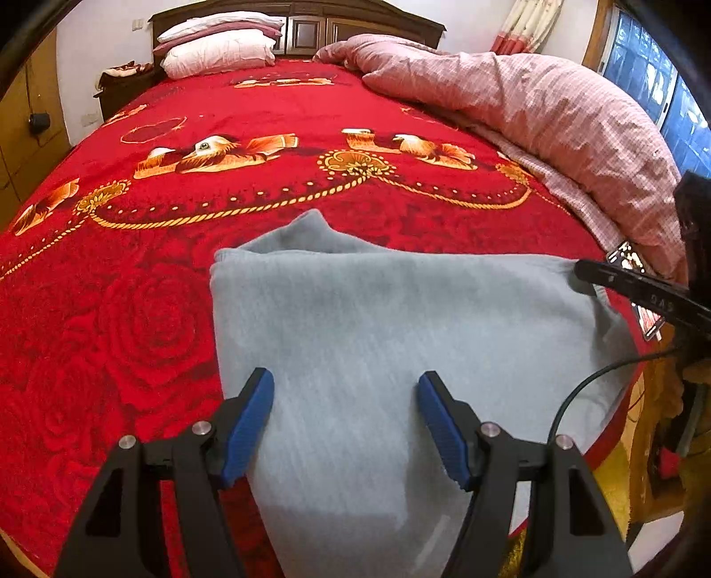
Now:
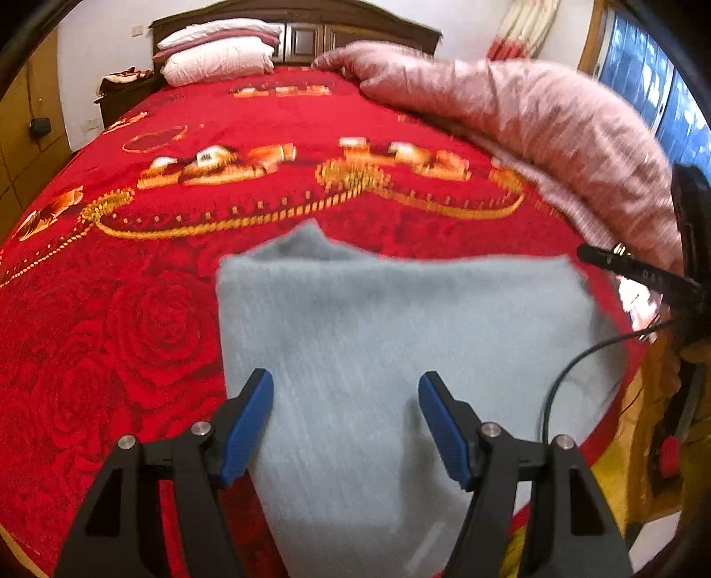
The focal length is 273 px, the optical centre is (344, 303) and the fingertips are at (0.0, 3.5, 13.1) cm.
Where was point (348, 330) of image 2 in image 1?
[350, 326]
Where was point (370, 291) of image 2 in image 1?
[374, 286]
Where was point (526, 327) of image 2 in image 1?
[531, 326]
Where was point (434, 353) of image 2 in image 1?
[437, 352]
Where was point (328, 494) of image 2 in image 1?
[327, 497]
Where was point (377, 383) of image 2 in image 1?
[381, 383]
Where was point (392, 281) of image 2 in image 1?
[396, 275]
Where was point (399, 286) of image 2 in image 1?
[403, 280]
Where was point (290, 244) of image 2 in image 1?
[292, 234]
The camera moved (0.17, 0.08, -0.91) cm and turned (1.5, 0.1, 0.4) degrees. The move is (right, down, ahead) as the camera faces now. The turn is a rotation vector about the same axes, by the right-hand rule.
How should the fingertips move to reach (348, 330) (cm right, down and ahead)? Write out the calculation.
Same point in image 1: (350, 326)
Lens distortion: small
Corrected for the turn = (350, 326) rotated by (-1.5, -0.1, -0.4) degrees = (350, 333)
Shift in y = 333 − 330 = 3 px, too small to triangulate
Estimated depth ≈ 14.9 cm
Right of the camera = (x − centre x) × depth ÷ focal length = (348 − 344) × 14.9 ÷ 273 = 0.2 cm
Down from the camera = (y − centre y) × depth ÷ focal length = (330 − 303) × 14.9 ÷ 273 = 1.5 cm
From the fingertips = (right, down, depth) − fingertips = (0.2, 1.5, 14.9) − (0.0, 3.5, 13.1) = (0.2, -2.0, 1.8) cm
Would the fingertips close on that exact spot? no
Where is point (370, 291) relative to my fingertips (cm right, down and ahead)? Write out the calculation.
Same point in image 1: (374, 286)
Lens distortion: small
Corrected for the turn = (374, 286) rotated by (-1.5, -0.1, -0.4) degrees = (373, 293)
Shift in x = 373 − 370 = 3 px, too small to triangulate
Estimated depth ≈ 16.2 cm
Right of the camera = (x − centre x) × depth ÷ focal length = (370 − 344) × 16.2 ÷ 273 = 1.5 cm
Down from the camera = (y − centre y) × depth ÷ focal length = (291 − 303) × 16.2 ÷ 273 = -0.7 cm
From the fingertips = (right, down, depth) − fingertips = (1.5, -0.7, 16.2) − (0.0, 3.5, 13.1) = (1.5, -4.2, 3.1) cm
Would the fingertips close on that exact spot? no
